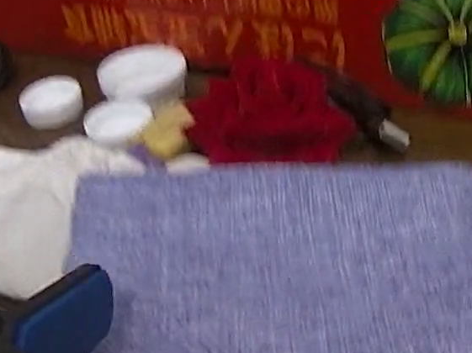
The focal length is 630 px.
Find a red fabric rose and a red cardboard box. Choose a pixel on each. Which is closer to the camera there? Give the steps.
Red fabric rose: at (273, 110), depth ≈ 22.3 cm
Red cardboard box: at (454, 38), depth ≈ 24.6 cm
Depths: 22.3 < 24.6
Closer to the camera: red fabric rose
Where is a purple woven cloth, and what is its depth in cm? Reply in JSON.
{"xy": [286, 300], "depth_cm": 18.0}
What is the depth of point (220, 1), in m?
0.27
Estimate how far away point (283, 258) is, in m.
0.19
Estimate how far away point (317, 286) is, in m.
0.18
